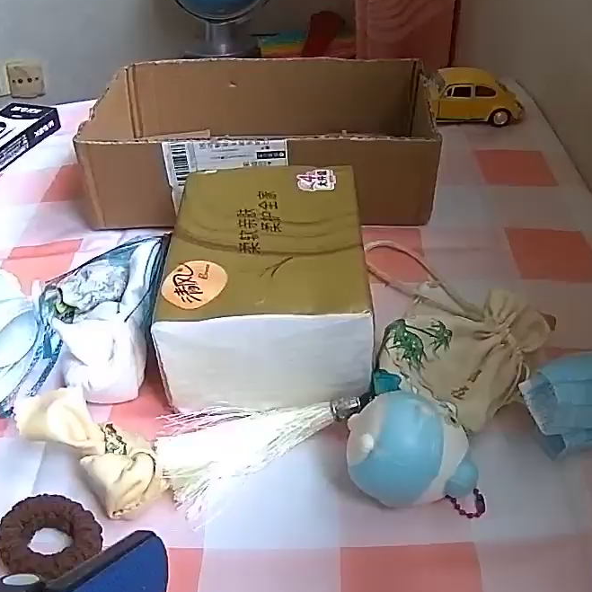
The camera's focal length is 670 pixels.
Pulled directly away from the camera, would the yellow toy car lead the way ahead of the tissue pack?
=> yes
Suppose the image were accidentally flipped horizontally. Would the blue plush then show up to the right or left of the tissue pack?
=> left
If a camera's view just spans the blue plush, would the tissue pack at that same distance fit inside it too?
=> no
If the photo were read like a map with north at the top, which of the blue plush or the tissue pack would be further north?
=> the tissue pack
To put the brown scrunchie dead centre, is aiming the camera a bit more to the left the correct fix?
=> yes
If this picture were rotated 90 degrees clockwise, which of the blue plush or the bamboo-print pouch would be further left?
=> the blue plush
